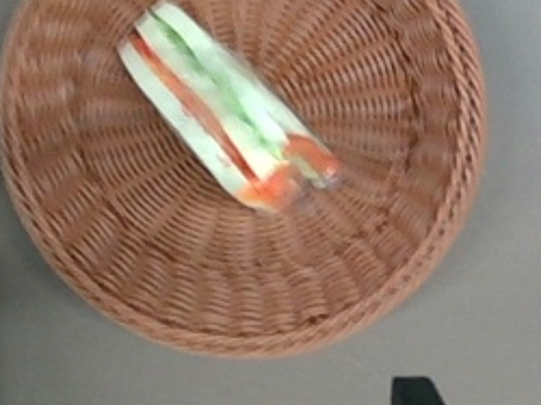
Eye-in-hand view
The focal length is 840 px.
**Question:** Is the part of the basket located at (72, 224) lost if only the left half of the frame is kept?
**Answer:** No.

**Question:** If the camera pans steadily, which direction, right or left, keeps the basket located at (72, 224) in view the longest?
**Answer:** Left.

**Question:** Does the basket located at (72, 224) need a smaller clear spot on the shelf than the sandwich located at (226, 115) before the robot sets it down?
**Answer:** No.

